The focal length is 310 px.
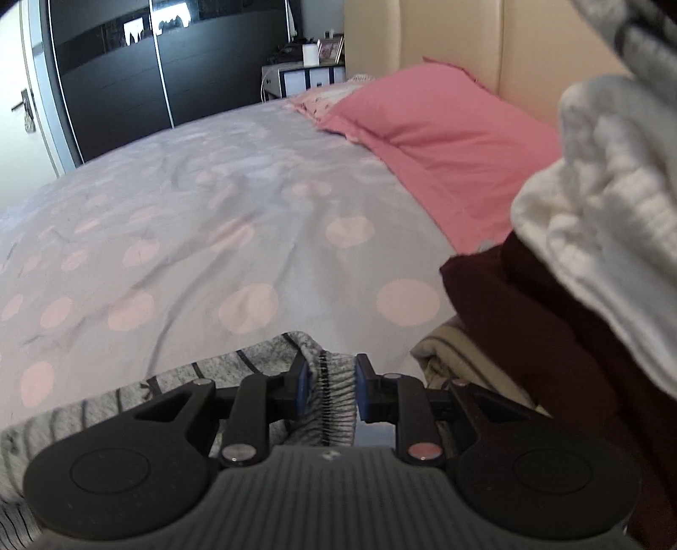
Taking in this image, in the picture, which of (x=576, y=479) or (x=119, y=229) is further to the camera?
(x=119, y=229)

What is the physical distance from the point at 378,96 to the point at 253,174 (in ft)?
1.095

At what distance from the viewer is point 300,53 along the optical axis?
1.419 meters

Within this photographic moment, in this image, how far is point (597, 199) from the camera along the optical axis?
70mm

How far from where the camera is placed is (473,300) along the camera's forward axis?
121mm

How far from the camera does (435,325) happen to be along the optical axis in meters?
0.313

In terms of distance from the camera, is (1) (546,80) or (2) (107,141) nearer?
(1) (546,80)

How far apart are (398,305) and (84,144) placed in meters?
2.354

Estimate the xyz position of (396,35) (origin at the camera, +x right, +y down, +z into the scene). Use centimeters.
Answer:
(21.4, -87.5, 84.2)

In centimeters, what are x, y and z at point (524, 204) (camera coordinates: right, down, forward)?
(7.0, -3.0, 10.1)

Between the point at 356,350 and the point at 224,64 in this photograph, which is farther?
the point at 224,64

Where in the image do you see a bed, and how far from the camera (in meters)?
[177,236], 0.453 meters

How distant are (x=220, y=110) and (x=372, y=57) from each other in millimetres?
1235

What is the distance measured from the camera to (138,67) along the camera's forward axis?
4.486 ft

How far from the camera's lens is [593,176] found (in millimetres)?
69

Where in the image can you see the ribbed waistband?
(332, 398)

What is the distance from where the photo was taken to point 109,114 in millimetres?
1469

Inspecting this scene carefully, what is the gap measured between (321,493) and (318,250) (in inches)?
14.55

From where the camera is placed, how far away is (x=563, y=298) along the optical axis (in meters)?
0.092
